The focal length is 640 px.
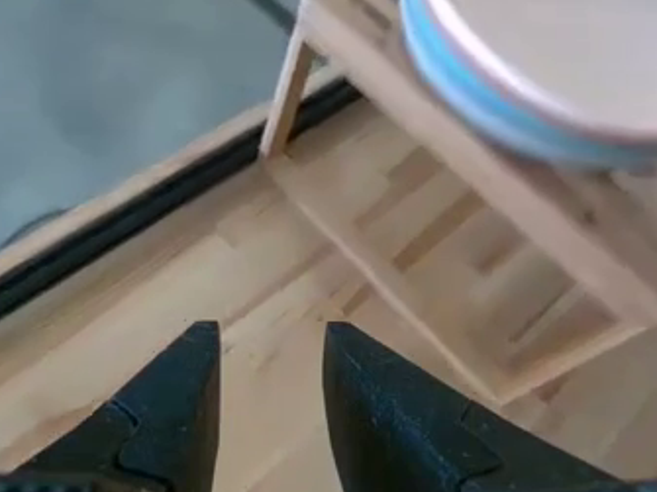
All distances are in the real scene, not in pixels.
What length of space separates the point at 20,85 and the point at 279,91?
135.5 cm

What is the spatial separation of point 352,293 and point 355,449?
0.386 meters

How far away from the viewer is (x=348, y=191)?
52.3 centimetres

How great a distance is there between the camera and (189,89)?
1665mm

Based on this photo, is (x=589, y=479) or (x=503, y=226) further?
(x=503, y=226)

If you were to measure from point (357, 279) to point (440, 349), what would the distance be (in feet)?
0.251

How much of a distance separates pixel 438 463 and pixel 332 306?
400mm

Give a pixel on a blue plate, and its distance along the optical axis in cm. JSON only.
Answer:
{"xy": [497, 104], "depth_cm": 31.9}

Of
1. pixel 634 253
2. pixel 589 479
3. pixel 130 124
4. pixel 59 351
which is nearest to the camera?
pixel 589 479

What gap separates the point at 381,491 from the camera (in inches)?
3.23

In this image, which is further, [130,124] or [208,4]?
[208,4]

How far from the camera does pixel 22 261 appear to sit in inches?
15.72

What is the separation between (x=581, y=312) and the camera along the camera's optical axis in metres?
0.523

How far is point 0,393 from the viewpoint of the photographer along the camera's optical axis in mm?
371

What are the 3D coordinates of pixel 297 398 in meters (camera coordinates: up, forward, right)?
(-0.101, 0.424, -0.022)

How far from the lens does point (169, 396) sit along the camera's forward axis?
7.3 centimetres

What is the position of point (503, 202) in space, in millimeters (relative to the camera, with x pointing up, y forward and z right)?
(23, 356, 90)

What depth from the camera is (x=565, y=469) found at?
66 millimetres
